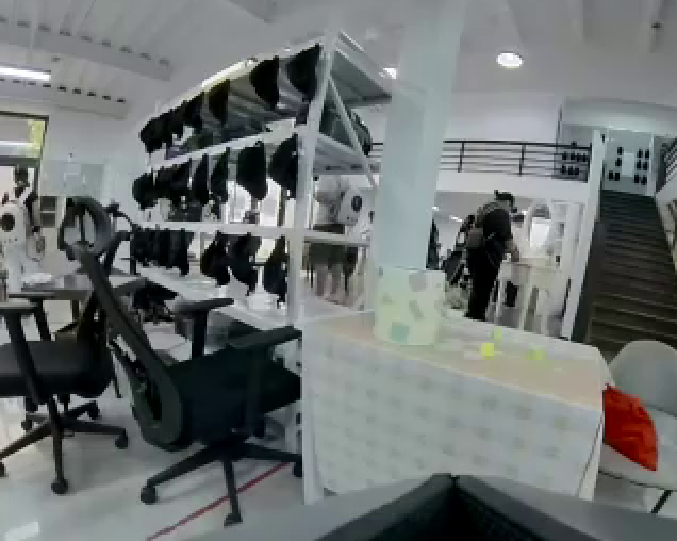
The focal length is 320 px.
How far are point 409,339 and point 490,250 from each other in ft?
7.367

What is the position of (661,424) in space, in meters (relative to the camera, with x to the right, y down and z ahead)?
(1.255, 0.603, 0.754)

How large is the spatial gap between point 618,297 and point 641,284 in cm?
50.0

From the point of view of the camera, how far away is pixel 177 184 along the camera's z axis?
6.421 ft

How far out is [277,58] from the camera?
143.4 cm

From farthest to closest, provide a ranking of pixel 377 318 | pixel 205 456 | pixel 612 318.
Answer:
1. pixel 612 318
2. pixel 205 456
3. pixel 377 318

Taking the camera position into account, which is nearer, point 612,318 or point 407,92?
point 407,92

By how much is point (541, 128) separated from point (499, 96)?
122.5 cm

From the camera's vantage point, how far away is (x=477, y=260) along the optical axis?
2.711 m

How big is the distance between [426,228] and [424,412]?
119.5 centimetres

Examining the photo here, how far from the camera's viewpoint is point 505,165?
614.8 centimetres

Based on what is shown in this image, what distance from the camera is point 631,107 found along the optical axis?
4.225 meters

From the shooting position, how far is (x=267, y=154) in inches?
62.29

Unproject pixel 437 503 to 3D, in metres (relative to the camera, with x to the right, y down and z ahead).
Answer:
(0.026, 0.071, 0.079)

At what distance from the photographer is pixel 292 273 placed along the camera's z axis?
1383 millimetres

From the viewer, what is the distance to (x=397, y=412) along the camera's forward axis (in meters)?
0.700

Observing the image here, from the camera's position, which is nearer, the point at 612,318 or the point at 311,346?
the point at 311,346

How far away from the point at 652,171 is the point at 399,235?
659.7 cm

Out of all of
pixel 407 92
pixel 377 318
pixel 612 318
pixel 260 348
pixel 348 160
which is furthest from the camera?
pixel 612 318

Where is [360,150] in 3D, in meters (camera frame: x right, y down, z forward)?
(0.089, -0.584, 1.573)

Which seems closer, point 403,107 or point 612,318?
point 403,107

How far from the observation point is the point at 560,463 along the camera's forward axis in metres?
0.432

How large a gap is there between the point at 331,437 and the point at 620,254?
463.8 centimetres
